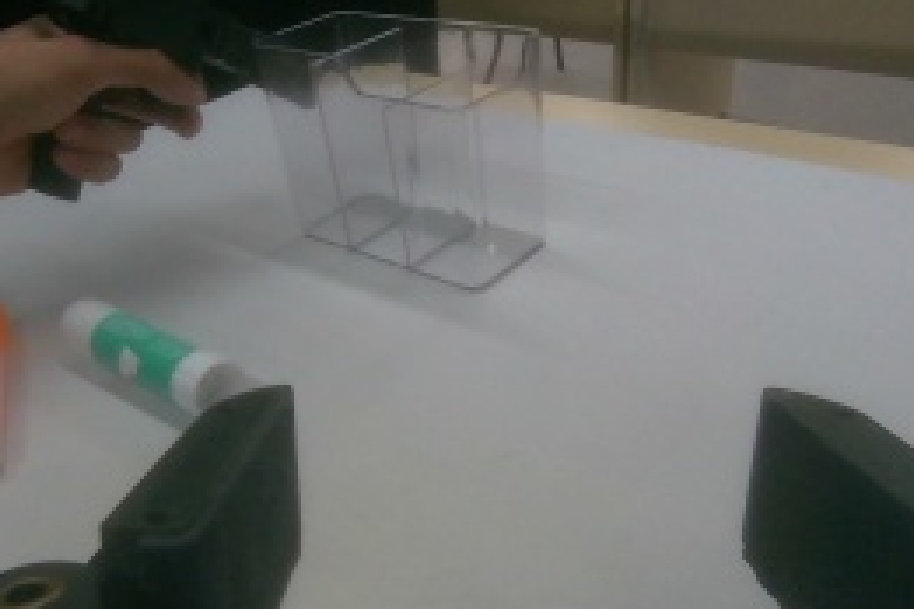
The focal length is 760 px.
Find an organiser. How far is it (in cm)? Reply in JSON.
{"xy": [407, 96], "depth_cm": 32.1}
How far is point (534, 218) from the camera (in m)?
0.370
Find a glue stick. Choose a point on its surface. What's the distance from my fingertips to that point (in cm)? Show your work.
Where the fingertips would meet: pixel (514, 429), depth ≈ 11.2 cm
Glue stick: pixel (138, 351), depth ≈ 30.3 cm
Ahead = object depth − fingertip depth = 30.3 − 11.2 = 19.1 cm
Right of the fingertips ≈ -13.5 cm
Down from the fingertips ≈ -2.0 cm
Total distance = √(ahead² + right² + down²) = √(19.1² + (-13.5)² + (-2.0)²) = 23.5 cm
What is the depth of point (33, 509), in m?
0.272
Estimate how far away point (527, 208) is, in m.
0.362
